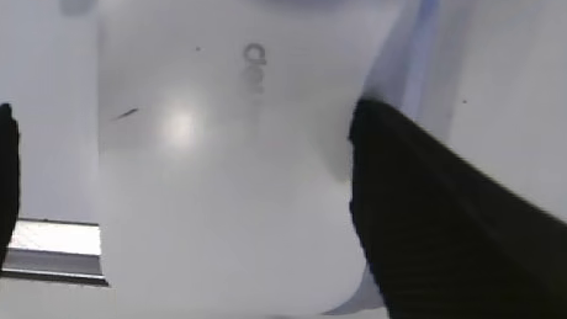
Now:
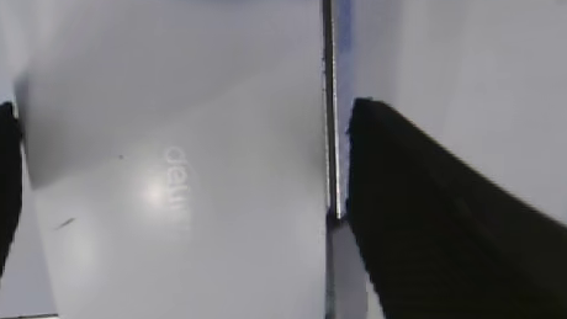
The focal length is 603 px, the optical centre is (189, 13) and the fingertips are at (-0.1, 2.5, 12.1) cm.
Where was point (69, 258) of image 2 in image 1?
[121, 153]
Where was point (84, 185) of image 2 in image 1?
[151, 77]
